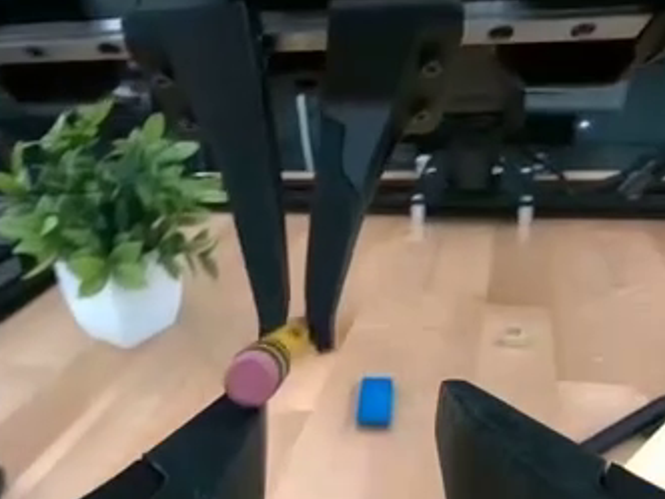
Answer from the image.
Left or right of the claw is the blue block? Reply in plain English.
Right, that's it.
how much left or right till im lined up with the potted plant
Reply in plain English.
14.2 cm left, approximately.
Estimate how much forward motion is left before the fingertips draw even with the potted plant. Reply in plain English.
33.7 cm in the pointing direction.
